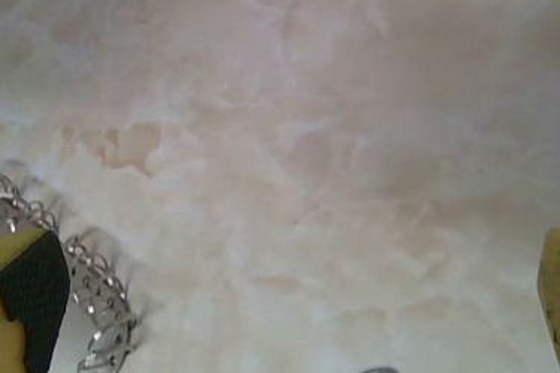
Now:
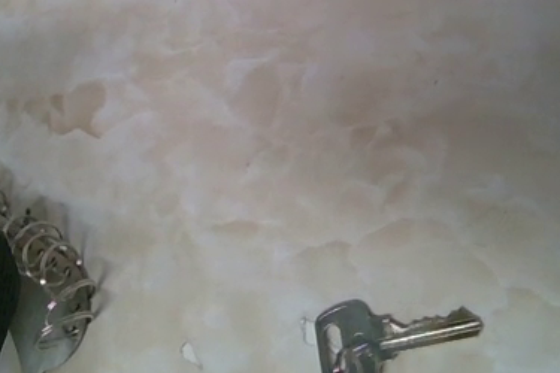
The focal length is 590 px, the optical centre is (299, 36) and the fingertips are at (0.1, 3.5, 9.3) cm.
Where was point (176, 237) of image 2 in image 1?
[220, 284]
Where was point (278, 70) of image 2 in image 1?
[330, 138]
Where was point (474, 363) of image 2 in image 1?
out of view
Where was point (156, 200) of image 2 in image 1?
[202, 245]
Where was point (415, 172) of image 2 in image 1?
[455, 253]
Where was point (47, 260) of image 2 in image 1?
[91, 288]
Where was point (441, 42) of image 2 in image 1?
[488, 133]
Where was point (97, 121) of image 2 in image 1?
[151, 161]
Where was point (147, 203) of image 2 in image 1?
[193, 247]
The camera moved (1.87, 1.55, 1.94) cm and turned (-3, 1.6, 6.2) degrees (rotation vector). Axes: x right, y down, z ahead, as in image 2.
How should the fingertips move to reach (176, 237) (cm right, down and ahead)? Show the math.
In image 1: (220, 284)
Lens distortion: small
With the camera's turn undone = (220, 284) rotated by (3, -1.6, -6.2) degrees = (230, 257)
Shift in x = 230 - 176 = 54 px
Pixels from centre = 230 - 299 = -69 px
Depth = (focal length * move right - pixels from centre * move ahead) / shift = (590 * 1.87 - (-69) * 1.94) / 54 = (1103.3 - (-133.86)) / 54 = 1237.16 / 54 = 22.9 cm
Right of the camera = (x - centre x) * depth / focal length = (176 - 299) * 22.9 / 590 = -4.8 cm
Down from the camera = (y - centre y) * depth / focal length = (237 - 36) * 22.9 / 590 = 7.8 cm
From the fingertips = (right, down, depth) - fingertips = (-4.8, 7.8, 22.9) - (0.1, 3.5, 9.3) = (-4.9, 4.3, 13.6) cm
Between the fingers? no
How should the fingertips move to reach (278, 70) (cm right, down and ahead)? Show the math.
In image 1: (330, 138)
Lens distortion: small
With the camera's turn undone = (330, 138) rotated by (3, -1.6, -6.2) degrees = (322, 103)
Shift in x = 322 - 278 = 44 px
Pixels from centre = 322 - 299 = 23 px
Depth = (focal length * move right - pixels from centre * move ahead) / shift = (590 * 1.87 - 23 * 1.94) / 44 = (1103.3 - 44.62) / 44 = 1058.68 / 44 = 24.1 cm
Right of the camera = (x - centre x) * depth / focal length = (278 - 299) * 24.1 / 590 = -0.9 cm
Down from the camera = (y - centre y) * depth / focal length = (70 - 36) * 24.1 / 590 = 1.4 cm
From the fingertips = (right, down, depth) - fingertips = (-0.9, 1.4, 24.1) - (0.1, 3.5, 9.3) = (-1.0, -2.1, 14.8) cm
Between the fingers? no
